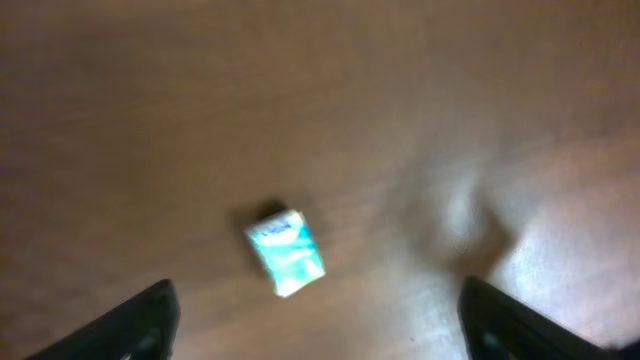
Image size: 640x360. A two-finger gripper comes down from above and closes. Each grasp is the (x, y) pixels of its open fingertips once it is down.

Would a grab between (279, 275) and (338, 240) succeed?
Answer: No

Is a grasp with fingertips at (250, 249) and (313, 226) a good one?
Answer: Yes

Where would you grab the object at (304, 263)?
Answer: [[254, 263], [318, 233]]

